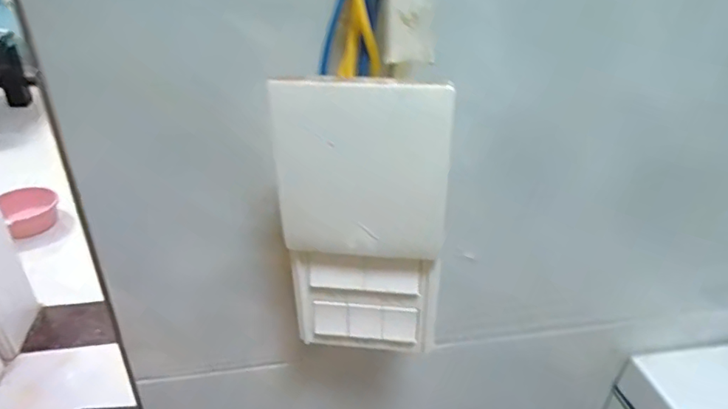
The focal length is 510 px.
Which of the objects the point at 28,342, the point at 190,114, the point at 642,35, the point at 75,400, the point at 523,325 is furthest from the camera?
the point at 28,342

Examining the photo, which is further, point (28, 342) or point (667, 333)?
point (28, 342)

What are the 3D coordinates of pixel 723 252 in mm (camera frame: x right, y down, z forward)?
(324, 44, 463)

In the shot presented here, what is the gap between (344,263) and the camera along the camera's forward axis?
11.55 inches

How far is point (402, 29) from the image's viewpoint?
0.749ft

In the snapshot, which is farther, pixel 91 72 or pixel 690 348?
pixel 690 348

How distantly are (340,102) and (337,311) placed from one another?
0.144m

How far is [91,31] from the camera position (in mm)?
278

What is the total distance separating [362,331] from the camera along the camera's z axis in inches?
12.74

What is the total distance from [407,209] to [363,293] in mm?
70

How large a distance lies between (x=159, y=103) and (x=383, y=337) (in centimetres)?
22.1

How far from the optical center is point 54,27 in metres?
0.254

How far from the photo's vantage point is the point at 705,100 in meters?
0.375

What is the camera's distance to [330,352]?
0.527 meters

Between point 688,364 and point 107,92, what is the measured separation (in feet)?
1.791

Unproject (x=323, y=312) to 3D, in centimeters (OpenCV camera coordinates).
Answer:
(-2.6, 6.8, 32.2)

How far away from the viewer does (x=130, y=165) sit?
0.369 meters

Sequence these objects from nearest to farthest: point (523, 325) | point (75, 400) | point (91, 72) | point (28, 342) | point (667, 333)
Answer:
point (91, 72) < point (523, 325) < point (667, 333) < point (75, 400) < point (28, 342)

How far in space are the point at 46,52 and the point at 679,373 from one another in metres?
0.556

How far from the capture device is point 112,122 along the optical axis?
1.094 ft

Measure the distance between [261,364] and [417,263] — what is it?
0.188m

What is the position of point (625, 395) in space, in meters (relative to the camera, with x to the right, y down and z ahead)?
(0.257, 0.188, 0.504)
